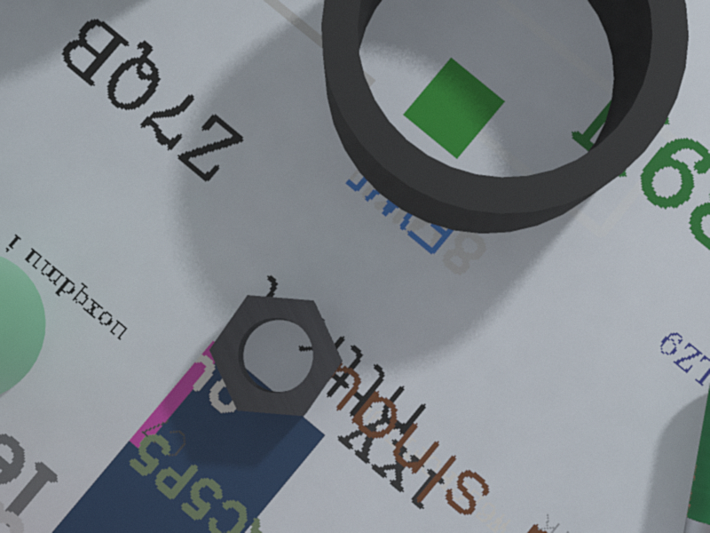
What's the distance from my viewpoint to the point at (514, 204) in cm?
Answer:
31.5
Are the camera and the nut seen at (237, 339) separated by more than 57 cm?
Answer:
No.
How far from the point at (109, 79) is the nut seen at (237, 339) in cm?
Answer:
8.9
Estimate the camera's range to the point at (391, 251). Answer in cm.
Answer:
36.2
